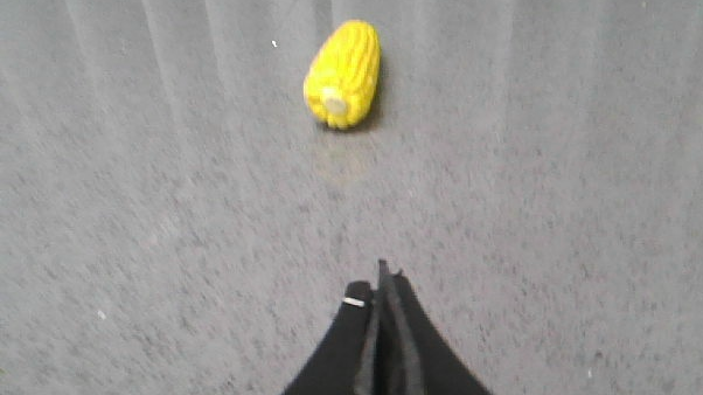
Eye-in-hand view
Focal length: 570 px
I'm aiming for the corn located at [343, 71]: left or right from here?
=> Left.
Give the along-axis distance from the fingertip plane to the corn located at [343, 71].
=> 32.0 centimetres.
